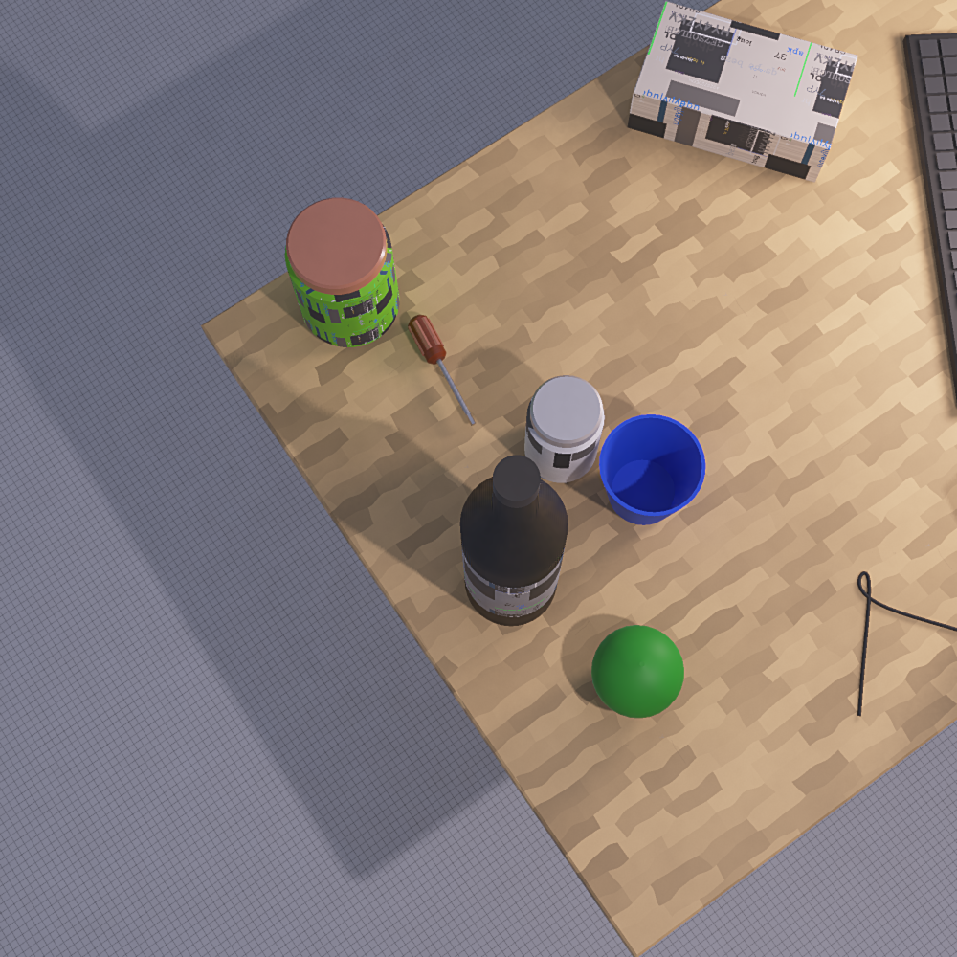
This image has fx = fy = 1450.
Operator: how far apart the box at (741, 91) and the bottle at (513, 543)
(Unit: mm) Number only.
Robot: 511
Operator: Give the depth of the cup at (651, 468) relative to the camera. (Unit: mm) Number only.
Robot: 1218
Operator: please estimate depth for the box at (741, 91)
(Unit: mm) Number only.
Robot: 1254
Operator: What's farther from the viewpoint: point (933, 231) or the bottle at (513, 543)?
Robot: point (933, 231)
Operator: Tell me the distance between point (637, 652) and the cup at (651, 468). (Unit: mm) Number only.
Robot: 181
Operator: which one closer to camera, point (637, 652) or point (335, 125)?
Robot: point (637, 652)
